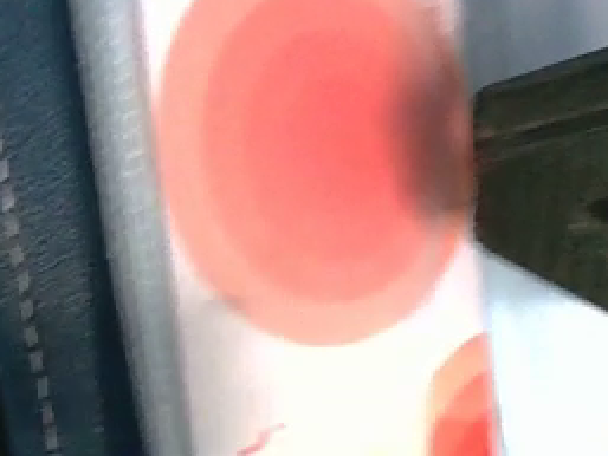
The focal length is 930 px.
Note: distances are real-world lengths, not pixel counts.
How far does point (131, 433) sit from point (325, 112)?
47 mm

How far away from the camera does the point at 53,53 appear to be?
0.352 feet

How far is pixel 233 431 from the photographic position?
0.118 meters

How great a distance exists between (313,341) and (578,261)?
3.8 cm

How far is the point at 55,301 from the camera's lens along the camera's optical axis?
10.9 centimetres

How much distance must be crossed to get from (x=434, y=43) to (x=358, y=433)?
0.190ft

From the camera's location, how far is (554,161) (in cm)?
12.0

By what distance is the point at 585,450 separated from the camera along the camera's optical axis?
0.534 feet

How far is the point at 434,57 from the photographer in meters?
0.138

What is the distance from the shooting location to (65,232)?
108mm

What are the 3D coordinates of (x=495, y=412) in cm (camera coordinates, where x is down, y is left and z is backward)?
(3.0, -3.1, -14.8)

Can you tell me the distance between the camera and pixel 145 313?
111mm

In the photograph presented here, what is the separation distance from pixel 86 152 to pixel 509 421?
0.081 m

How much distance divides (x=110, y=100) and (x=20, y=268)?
0.021m

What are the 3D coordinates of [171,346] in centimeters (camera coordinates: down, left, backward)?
(1.4, 1.5, -11.3)

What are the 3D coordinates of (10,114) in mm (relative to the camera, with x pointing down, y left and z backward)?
(-12, 30, -105)

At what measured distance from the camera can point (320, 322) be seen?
0.413 feet

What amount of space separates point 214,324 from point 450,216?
0.043 metres
